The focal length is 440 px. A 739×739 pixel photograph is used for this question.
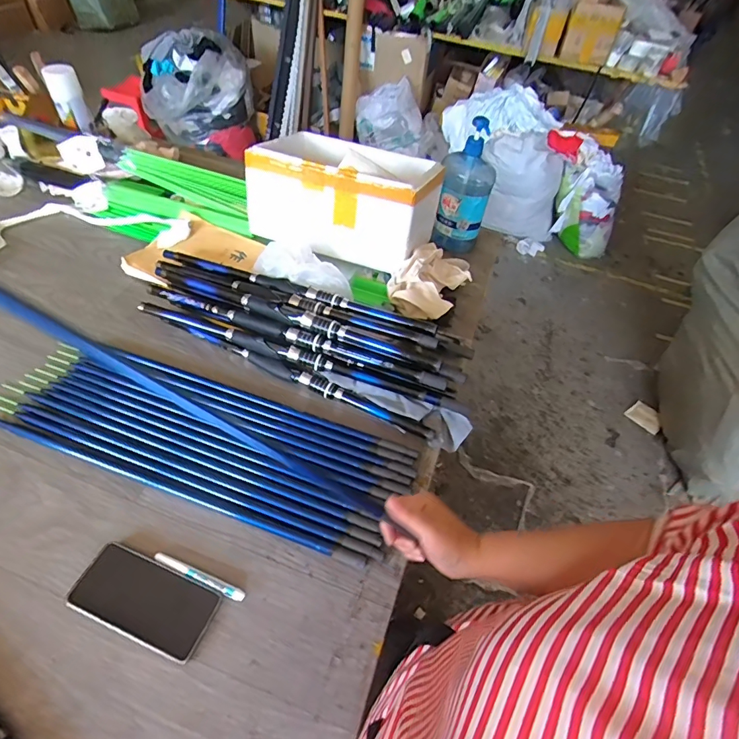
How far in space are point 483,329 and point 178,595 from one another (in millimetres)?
1740

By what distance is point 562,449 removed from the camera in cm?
164.6

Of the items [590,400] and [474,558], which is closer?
[474,558]

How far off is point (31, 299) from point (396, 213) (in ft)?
2.175

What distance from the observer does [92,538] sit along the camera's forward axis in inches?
21.63

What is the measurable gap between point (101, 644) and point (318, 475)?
0.302 meters

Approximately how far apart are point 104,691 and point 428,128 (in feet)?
9.166

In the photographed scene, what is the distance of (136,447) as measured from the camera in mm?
623

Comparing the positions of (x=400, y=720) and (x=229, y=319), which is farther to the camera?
(x=229, y=319)

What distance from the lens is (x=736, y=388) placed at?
1.452 metres

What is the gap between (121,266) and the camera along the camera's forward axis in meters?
0.849

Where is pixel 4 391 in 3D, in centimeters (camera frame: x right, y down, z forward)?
(-55.5, 3.4, 67.0)

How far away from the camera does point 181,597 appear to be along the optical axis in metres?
0.514

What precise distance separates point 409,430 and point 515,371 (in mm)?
1355

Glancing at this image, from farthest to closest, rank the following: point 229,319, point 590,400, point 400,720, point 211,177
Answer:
point 590,400 > point 211,177 > point 229,319 > point 400,720

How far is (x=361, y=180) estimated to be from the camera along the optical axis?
75.7 cm

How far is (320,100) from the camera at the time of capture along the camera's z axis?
2511 millimetres

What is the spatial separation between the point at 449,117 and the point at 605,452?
197.2cm

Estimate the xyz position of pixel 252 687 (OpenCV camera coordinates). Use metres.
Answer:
(-0.126, 0.343, 0.475)

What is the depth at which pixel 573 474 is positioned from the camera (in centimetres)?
157.7

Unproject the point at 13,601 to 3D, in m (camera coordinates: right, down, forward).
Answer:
(-0.407, 0.266, 0.504)

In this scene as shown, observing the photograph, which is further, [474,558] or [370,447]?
[370,447]

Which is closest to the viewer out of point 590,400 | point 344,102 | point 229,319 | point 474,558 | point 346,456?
point 474,558
